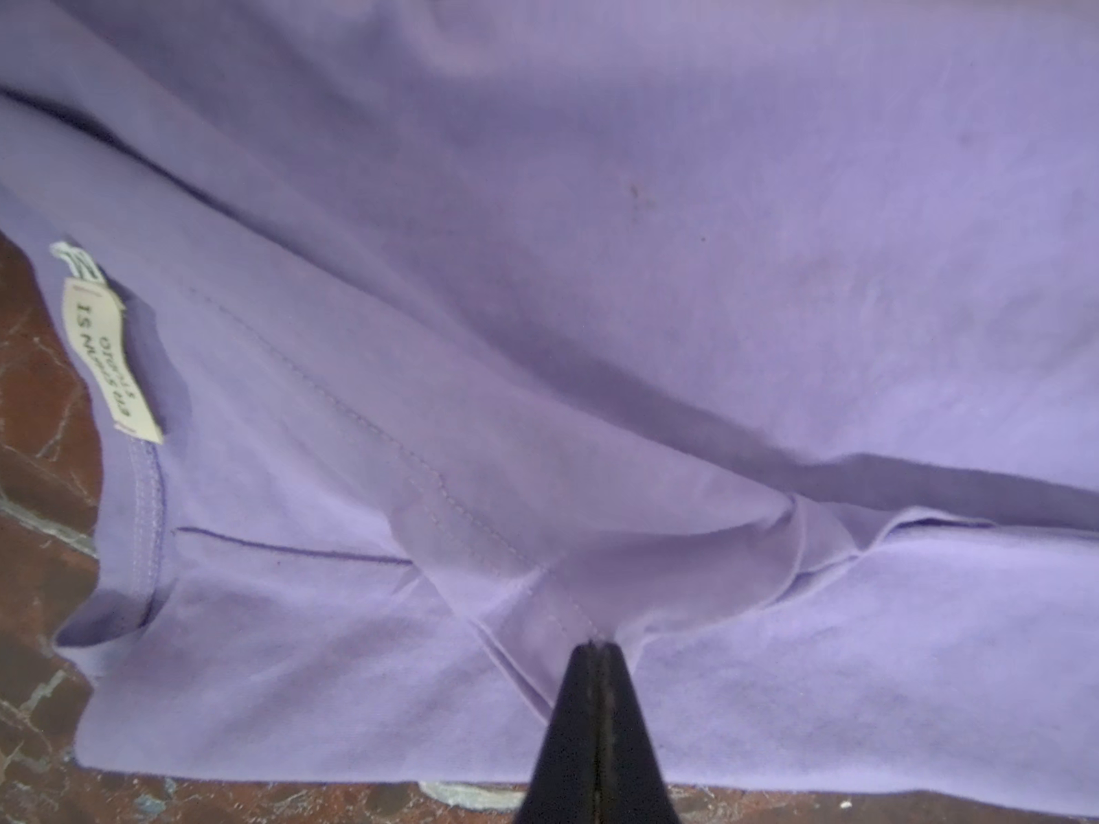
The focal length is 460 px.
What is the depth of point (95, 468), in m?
0.14
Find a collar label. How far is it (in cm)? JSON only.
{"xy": [110, 358], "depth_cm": 11.5}
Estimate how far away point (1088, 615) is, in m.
0.12
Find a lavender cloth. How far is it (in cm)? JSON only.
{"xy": [724, 286], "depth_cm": 11.1}
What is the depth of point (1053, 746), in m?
0.13
